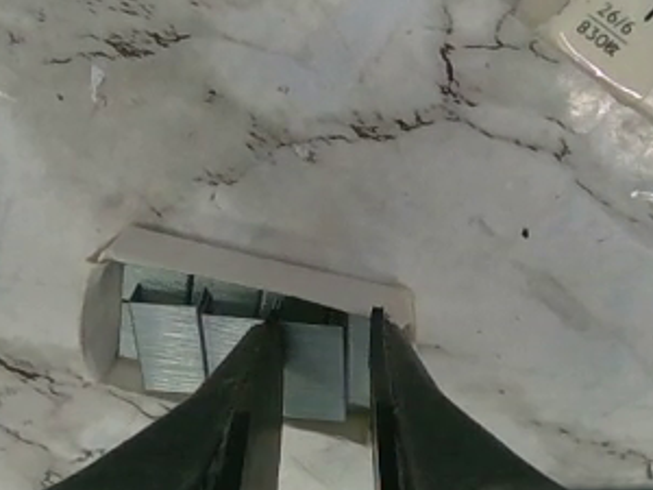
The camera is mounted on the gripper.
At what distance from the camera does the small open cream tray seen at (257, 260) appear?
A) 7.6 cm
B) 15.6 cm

B)

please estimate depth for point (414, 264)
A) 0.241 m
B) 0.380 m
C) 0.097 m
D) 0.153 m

D)

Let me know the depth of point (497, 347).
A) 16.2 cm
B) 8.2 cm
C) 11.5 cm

A)

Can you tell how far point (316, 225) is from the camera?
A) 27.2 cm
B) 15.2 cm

B)

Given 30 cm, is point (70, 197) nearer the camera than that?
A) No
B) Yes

B)

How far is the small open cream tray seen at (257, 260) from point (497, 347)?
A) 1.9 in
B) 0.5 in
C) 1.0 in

A)

